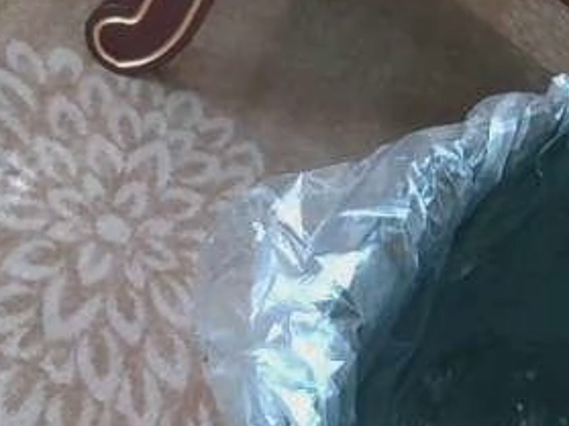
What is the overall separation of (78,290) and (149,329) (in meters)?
0.07

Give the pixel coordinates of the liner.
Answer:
(378, 249)

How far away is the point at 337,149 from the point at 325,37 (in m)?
0.21

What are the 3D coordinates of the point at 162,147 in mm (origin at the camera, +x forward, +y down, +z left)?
(792, -63, 120)

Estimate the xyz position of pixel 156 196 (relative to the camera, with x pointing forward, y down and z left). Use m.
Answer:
(0.748, -0.014, 0.119)

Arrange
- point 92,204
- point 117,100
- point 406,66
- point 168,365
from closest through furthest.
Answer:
point 168,365 < point 92,204 < point 117,100 < point 406,66

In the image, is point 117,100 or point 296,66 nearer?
point 117,100

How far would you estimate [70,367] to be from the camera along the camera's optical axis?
589mm

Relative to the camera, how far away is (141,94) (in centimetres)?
82.2

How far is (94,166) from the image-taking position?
730 millimetres

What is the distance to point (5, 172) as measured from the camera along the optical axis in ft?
2.20

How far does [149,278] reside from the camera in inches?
26.97

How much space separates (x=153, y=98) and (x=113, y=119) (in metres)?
0.07

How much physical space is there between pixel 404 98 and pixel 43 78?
51.4 centimetres

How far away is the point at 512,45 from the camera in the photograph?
139.7 cm

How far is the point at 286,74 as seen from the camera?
3.236 feet

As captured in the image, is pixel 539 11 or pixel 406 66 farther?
pixel 539 11

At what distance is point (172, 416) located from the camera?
61.1cm
